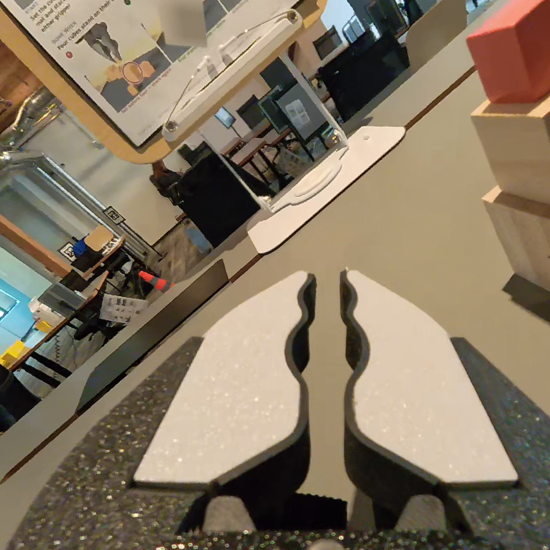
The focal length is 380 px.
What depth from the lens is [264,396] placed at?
3.10 inches

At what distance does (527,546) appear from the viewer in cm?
4.7

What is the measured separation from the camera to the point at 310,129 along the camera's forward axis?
7.765ft

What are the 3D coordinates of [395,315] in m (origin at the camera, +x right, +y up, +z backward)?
(0.034, -0.012, -0.101)

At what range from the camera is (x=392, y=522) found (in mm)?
138

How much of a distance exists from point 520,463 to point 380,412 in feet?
0.086

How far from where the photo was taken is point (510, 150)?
13.6cm

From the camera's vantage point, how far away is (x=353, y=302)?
10.9cm

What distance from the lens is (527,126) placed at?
0.121m

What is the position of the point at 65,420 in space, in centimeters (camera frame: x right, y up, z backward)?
(-25.5, -18.6, -49.9)

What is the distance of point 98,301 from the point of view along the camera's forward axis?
438.5cm

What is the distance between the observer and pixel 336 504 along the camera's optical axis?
161 mm

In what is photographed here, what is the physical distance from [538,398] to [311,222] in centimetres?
32.4

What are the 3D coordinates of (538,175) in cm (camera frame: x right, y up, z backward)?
(9.8, 3.6, -13.0)
